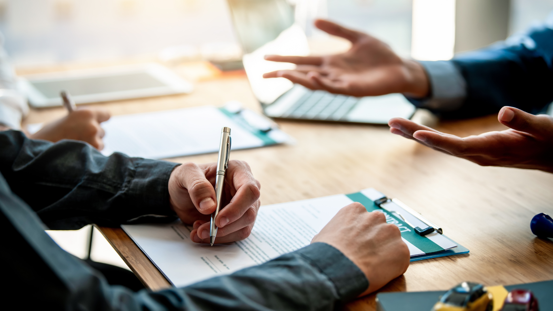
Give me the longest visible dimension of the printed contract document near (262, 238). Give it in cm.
~30.7 centimeters.
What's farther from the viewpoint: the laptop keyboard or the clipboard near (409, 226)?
The laptop keyboard.
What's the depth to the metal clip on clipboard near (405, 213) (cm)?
~72.8 centimeters.
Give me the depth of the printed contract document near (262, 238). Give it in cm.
~69.4 centimeters.
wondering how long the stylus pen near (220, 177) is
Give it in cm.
~12.1 centimeters.
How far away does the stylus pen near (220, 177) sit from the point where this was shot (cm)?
~69.2 centimeters.
